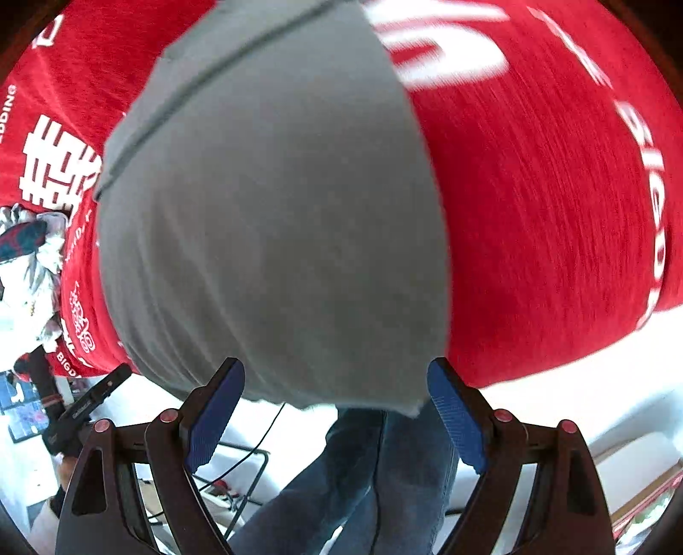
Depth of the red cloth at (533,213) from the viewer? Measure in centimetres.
10.1
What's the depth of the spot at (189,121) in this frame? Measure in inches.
6.6
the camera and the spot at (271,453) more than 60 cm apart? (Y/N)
Y
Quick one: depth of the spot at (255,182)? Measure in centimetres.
14.5
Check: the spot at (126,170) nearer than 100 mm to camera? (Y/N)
N
